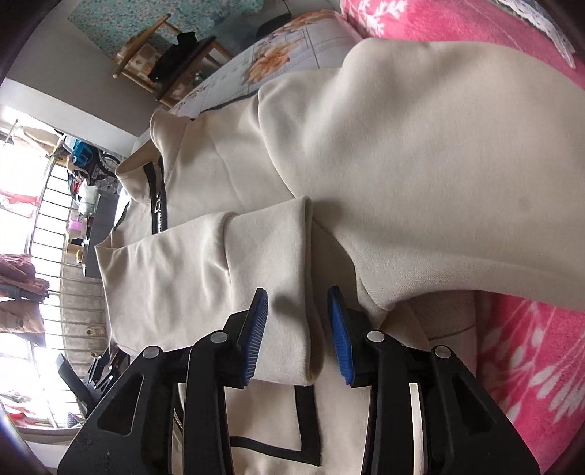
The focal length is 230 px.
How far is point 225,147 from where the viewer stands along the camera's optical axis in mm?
229

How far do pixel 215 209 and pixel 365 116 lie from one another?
0.162m

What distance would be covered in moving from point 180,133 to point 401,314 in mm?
300

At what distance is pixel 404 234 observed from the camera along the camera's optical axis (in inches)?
4.30

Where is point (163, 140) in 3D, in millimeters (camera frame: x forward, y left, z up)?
(234, 175, 129)

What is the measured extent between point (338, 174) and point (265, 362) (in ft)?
0.411

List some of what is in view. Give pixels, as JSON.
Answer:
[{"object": "pink blanket", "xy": [529, 365]}]

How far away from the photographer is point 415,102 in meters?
0.105

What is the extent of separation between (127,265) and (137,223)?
7.6 centimetres

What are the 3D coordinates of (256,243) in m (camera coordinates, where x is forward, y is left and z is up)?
(0.146, 0.028, -0.002)

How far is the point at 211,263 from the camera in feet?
0.566

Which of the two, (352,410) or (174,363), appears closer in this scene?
(174,363)

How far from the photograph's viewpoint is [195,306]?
186mm

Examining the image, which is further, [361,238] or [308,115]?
[308,115]

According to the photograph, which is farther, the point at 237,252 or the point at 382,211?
the point at 237,252

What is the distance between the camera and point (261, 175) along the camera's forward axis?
0.188 metres

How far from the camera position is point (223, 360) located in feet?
0.228

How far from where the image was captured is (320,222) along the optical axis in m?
0.141
